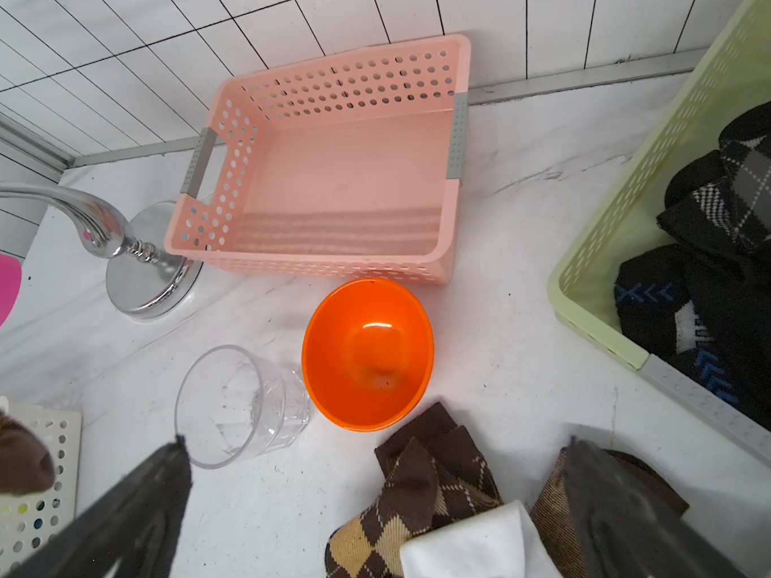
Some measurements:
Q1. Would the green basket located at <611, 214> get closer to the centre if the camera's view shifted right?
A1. Yes.

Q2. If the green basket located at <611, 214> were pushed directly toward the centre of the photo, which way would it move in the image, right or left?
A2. Left.

